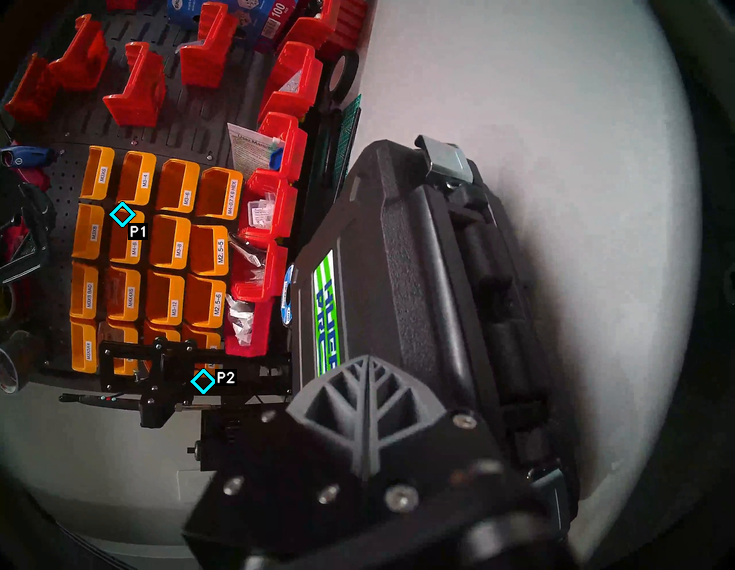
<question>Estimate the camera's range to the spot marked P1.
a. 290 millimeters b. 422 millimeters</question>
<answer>b</answer>
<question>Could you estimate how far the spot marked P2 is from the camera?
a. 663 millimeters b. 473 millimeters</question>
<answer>b</answer>
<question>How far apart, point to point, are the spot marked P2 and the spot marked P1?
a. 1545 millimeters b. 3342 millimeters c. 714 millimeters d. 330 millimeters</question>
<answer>d</answer>
